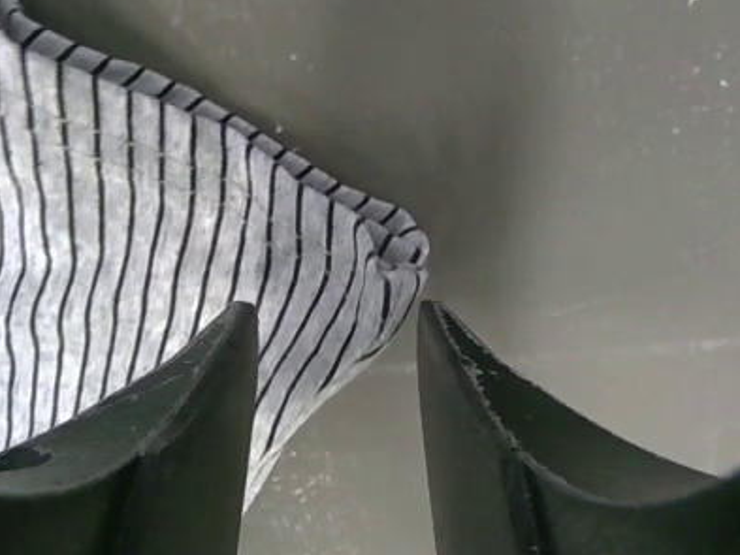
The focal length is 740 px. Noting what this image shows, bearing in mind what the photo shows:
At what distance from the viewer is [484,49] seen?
13.0cm

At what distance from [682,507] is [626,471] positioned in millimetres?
31

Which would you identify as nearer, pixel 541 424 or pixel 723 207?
pixel 541 424

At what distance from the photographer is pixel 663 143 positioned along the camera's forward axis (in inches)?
5.26

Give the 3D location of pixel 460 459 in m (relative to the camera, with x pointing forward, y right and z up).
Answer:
(0.096, 0.011, -0.023)

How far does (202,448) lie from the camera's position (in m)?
0.09

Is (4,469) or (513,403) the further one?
(513,403)

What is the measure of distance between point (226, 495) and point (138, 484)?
43mm

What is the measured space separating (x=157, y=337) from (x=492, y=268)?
7.8 centimetres

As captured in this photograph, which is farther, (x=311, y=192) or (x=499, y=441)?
(x=311, y=192)

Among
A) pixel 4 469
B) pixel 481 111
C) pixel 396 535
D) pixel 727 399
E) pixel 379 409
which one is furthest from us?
pixel 396 535

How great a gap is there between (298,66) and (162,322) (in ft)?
0.22

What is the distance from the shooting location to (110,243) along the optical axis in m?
0.16

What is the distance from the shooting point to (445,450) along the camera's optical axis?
109 millimetres

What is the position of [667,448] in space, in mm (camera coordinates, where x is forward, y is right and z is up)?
(171, 67, -38)

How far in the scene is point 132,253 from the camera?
161mm

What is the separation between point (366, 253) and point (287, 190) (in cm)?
2.0

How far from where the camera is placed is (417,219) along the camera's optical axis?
0.15 m

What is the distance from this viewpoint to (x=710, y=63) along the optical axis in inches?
4.90

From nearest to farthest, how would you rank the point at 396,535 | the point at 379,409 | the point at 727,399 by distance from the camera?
the point at 727,399
the point at 379,409
the point at 396,535

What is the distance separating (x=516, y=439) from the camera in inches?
3.28

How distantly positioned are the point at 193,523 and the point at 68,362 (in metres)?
0.11

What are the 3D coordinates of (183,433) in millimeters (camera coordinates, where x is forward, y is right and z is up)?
(84, -21, -17)
